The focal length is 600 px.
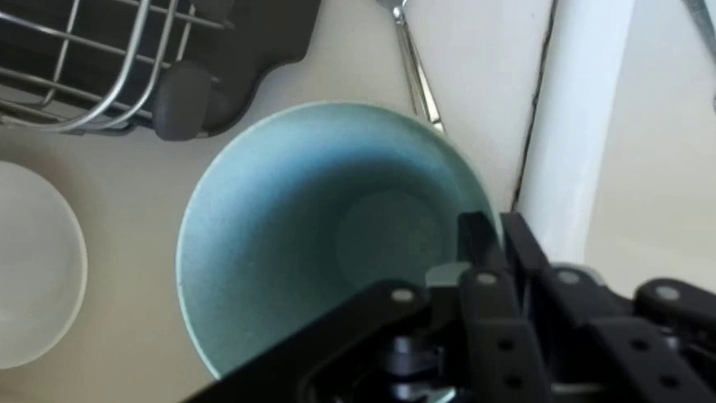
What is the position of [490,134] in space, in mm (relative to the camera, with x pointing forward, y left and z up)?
(372, -83, 42)

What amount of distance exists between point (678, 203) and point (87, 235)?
1.567ft

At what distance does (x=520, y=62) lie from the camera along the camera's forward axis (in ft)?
1.201

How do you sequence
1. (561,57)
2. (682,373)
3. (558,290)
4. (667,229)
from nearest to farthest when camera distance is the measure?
(682,373) → (558,290) → (561,57) → (667,229)

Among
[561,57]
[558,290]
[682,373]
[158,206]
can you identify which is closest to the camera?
[682,373]

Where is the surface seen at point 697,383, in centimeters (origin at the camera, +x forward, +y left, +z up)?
(8.7, -5.0, -2.7)

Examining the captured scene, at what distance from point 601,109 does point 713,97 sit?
24.0cm

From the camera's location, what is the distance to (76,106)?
0.370 metres

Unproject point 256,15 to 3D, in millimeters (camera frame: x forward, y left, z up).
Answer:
(355, 60, 110)

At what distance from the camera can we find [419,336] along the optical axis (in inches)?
4.66

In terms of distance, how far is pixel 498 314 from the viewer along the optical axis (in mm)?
112

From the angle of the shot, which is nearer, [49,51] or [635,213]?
[49,51]

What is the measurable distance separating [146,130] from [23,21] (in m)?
0.095

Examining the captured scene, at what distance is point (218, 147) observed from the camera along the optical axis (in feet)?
1.325

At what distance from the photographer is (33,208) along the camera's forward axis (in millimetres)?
416

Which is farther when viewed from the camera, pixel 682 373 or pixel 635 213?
pixel 635 213

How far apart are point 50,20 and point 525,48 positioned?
29.0 cm

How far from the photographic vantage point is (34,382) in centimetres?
42.8

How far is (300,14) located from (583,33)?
17.1 cm

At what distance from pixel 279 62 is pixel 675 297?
300 millimetres

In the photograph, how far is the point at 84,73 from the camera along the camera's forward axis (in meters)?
0.367

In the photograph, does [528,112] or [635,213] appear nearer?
[528,112]

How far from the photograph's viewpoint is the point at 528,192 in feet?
1.181
